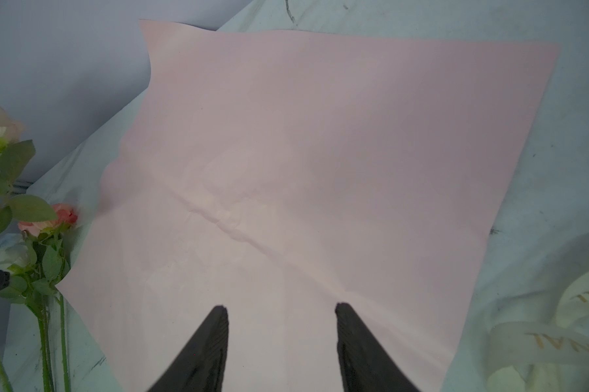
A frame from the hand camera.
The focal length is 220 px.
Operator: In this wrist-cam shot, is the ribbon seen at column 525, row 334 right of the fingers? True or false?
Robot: true
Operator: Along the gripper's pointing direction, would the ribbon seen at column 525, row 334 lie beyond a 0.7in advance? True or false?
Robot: true
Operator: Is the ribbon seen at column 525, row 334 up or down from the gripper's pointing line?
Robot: down
